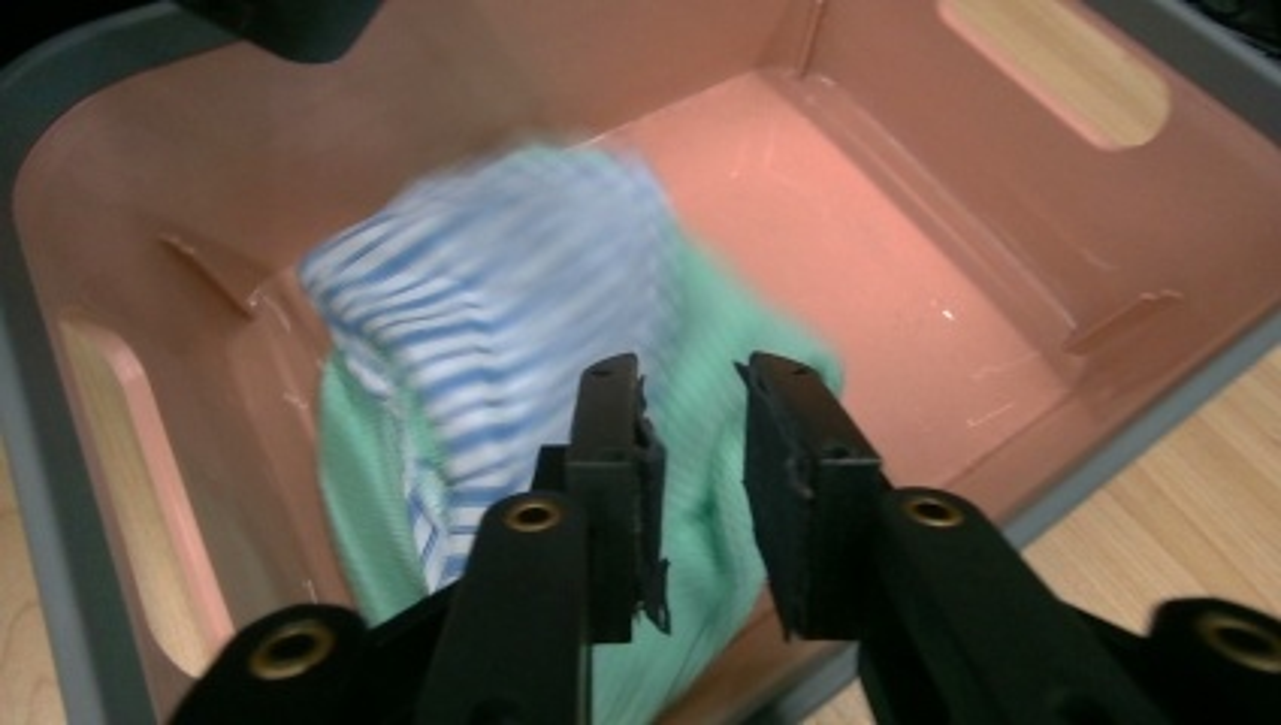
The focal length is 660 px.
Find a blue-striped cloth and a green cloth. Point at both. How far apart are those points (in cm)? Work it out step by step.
Blue-striped cloth: at (490, 285), depth ≈ 18.7 cm
Green cloth: at (708, 421), depth ≈ 18.4 cm
Difference across the image ≈ 7.2 cm
Depth difference = 18.7 - 18.4 = 0.3 cm
Straight-line distance = √(difference across the image² + depth difference²) = √(7.2² + 0.3²) = 7.2 cm
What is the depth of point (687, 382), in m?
0.189
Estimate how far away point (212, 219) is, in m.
0.189
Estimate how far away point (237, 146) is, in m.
0.178
